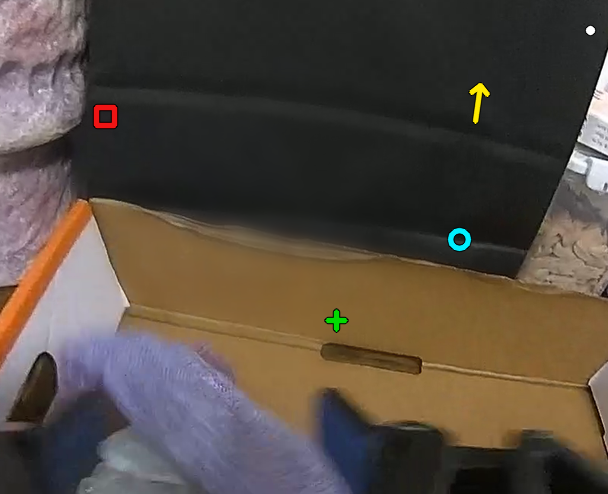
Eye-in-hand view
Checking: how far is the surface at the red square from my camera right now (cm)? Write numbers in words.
Twenty-five centimetres

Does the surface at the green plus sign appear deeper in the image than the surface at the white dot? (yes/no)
Yes

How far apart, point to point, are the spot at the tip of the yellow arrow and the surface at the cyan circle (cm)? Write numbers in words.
Nine centimetres

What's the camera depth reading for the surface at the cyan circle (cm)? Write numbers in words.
Thirty-one centimetres

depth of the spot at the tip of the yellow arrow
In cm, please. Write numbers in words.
Twenty-six centimetres

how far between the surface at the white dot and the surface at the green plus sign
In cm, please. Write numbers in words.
Twenty centimetres

